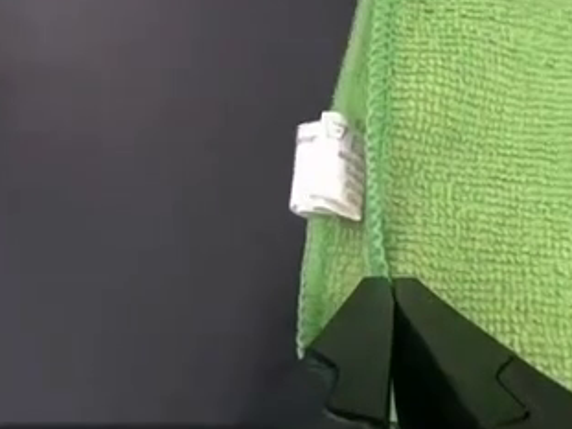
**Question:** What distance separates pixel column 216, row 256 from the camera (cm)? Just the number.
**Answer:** 16.2

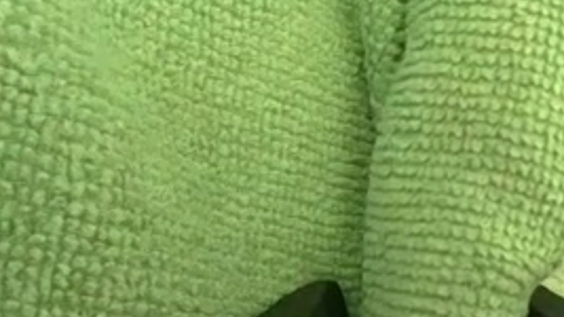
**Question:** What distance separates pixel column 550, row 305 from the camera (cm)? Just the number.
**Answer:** 9.0

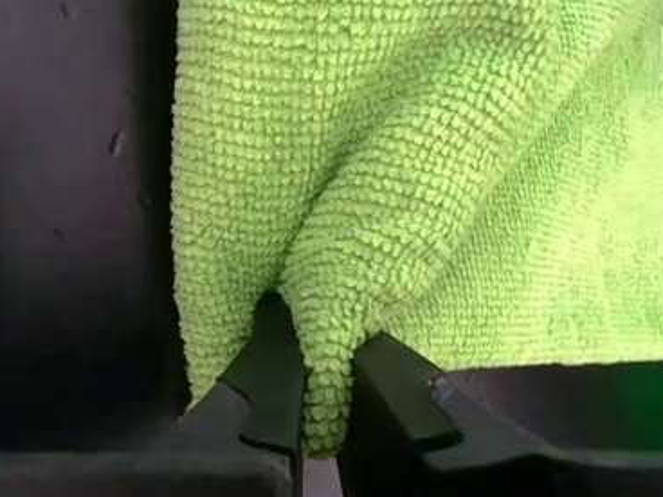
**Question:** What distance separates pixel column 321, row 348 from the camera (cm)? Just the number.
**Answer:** 8.9

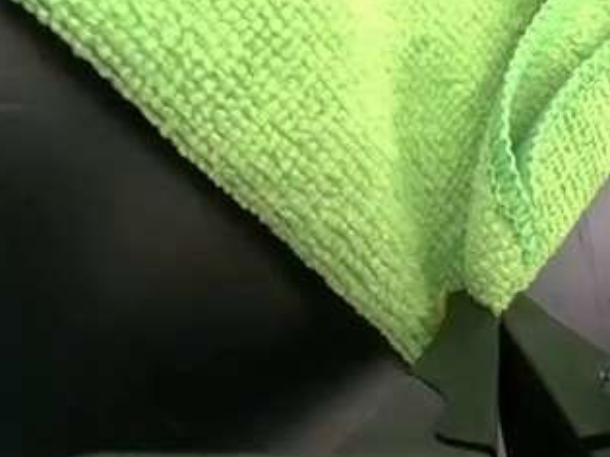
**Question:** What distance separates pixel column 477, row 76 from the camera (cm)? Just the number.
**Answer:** 10.9

